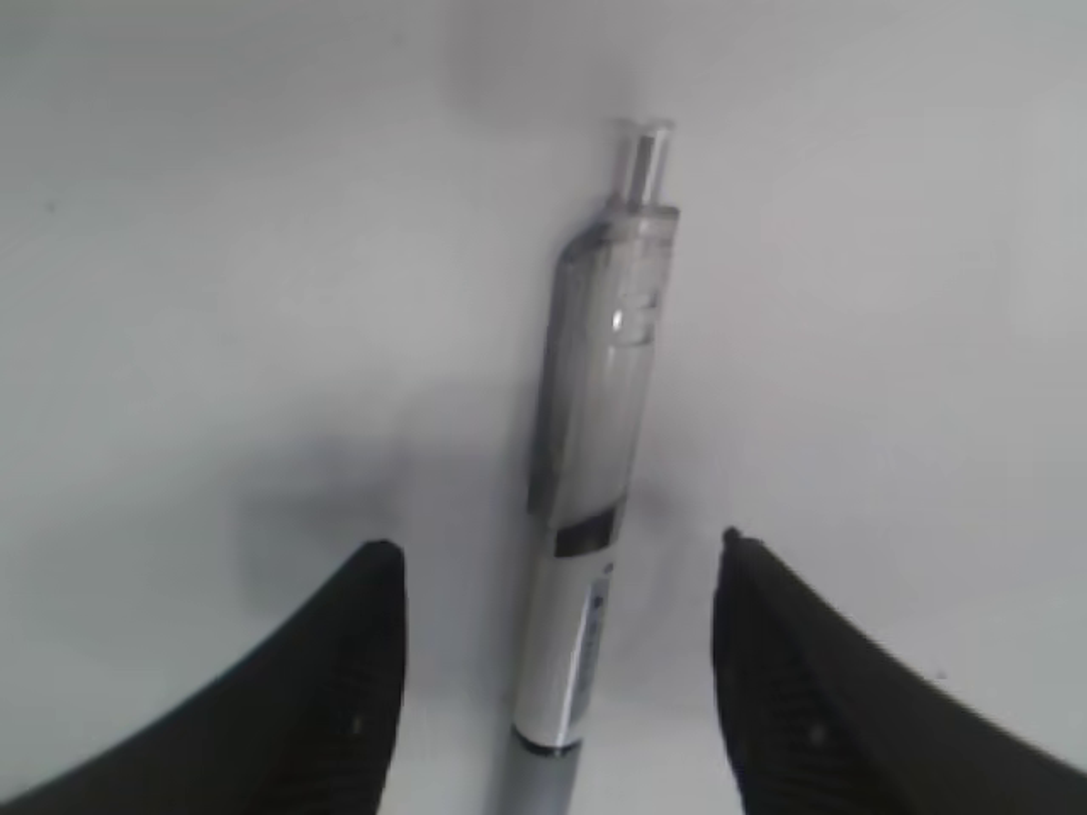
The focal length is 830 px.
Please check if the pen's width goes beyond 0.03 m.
no
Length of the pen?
0.092 m
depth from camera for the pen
0.119 m
